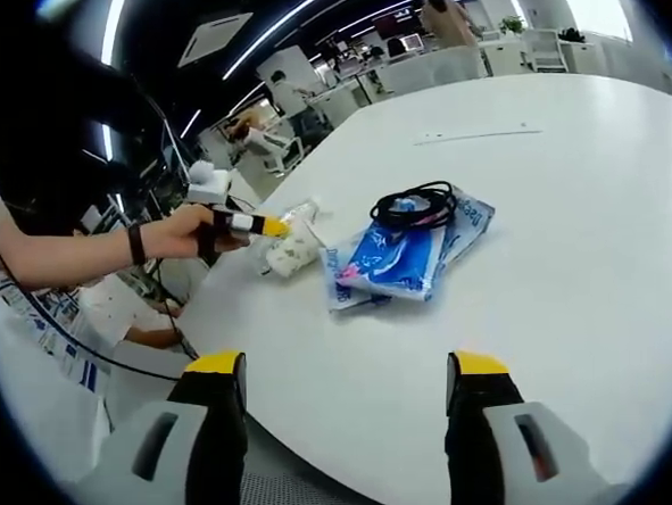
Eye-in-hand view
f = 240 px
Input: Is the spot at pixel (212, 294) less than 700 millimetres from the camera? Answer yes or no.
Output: Yes
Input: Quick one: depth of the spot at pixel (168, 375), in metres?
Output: 0.27 metres
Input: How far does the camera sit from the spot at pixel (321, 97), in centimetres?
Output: 323 centimetres
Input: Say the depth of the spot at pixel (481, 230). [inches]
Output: 9 inches
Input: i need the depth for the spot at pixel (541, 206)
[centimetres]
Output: 21 centimetres
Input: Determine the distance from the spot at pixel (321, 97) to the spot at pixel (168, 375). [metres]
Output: 3.97 metres
